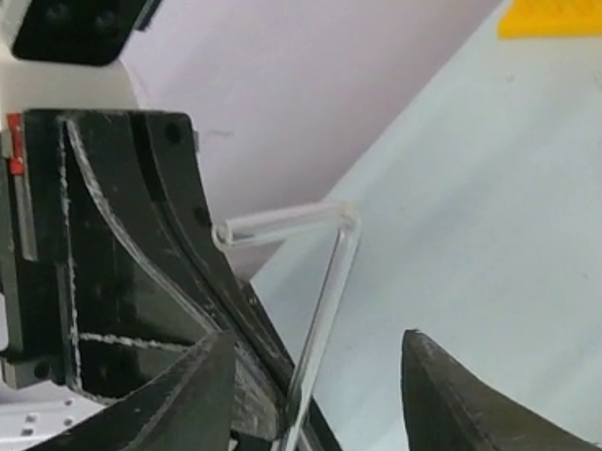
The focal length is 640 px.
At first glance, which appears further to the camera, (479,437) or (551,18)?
(551,18)

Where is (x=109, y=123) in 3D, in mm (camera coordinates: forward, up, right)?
(216, 33, -63)

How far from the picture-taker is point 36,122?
0.686 feet

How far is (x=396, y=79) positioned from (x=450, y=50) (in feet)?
0.235

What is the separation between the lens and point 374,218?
0.619 m

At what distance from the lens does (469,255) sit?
1.660ft

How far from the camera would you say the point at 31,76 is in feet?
0.720

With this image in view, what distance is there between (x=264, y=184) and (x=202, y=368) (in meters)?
0.623

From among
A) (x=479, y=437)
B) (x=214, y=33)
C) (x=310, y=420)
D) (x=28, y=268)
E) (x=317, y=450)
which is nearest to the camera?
(x=479, y=437)

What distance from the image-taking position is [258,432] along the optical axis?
19.2cm

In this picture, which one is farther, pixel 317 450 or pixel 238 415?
pixel 317 450

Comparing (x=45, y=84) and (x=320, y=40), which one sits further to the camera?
(x=320, y=40)

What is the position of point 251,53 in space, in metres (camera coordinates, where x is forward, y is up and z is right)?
(0.668, 0.174, -0.049)

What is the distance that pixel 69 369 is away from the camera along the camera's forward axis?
221mm

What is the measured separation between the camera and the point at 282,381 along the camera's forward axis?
0.195 metres

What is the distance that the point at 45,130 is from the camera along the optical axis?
8.30 inches

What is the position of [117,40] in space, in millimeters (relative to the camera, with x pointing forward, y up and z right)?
(233, 65, -65)

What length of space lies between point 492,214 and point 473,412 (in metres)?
0.442

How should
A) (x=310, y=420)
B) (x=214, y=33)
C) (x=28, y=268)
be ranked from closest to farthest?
(x=28, y=268) < (x=310, y=420) < (x=214, y=33)

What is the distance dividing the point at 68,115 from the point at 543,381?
325 millimetres

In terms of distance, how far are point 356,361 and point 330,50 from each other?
34.1 centimetres

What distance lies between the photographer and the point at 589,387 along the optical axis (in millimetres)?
374

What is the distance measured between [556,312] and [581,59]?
0.794 feet
